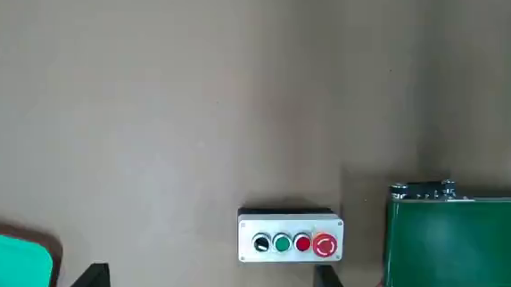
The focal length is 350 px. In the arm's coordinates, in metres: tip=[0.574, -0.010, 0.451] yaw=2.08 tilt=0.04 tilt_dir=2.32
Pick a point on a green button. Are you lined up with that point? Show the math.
Green button: at (281, 241)
Going straight down, the gripper lands at: (222, 156)
Gap right in the image ≈ 0.093 m
Gap up in the image ≈ -0.130 m
Image right, in the arm's axes = (cos(yaw), sin(yaw)) = (cos(2.08), sin(2.08)) = (-0.487, 0.873)
Image up, in the arm's axes = (-sin(yaw), cos(yaw)) = (-0.873, -0.487)
Move = gap right × image right + gap up × image up = 0.093 × (-0.487, 0.873) + (-0.130) × (-0.873, -0.487) = (0.068, 0.144) m
New position = tip + move = (0.574, -0.010) + (0.068, 0.144) = (0.642, 0.134) m
Length of the move = √(0.068² + 0.144²) = 0.159 m
Lined up (within 0.02 m)? 0.159 ≥ 0.02, so no
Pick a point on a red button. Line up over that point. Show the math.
Red button: at (325, 244)
Going straight down, the gripper lands at: (222, 156)
Gap right in the image ≈ 0.161 m
Gap up in the image ≈ -0.132 m
Image right, in the arm's axes = (cos(yaw), sin(yaw)) = (cos(2.08), sin(2.08)) = (-0.487, 0.873)
Image up, in the arm's axes = (-sin(yaw), cos(yaw)) = (-0.873, -0.487)
Move = gap right × image right + gap up × image up = 0.161 × (-0.487, 0.873) + (-0.132) × (-0.873, -0.487) = (0.037, 0.205) m
New position = tip + move = (0.574, -0.010) + (0.037, 0.205) = (0.611, 0.195) m
Length of the move = √(0.037² + 0.205²) = 0.208 m
Lined up already (within 0.02 m)? 0.208 ≥ 0.02, so no
